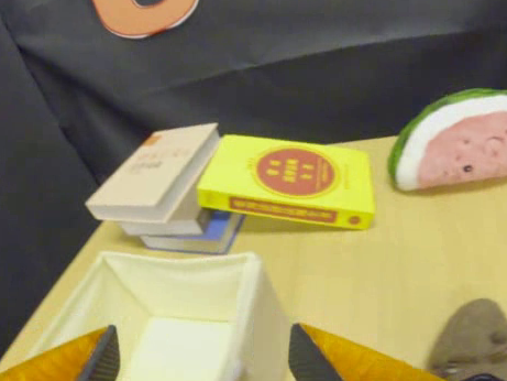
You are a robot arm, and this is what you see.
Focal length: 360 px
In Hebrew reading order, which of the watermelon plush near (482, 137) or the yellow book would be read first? the watermelon plush
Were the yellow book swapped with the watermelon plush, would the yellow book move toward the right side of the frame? yes
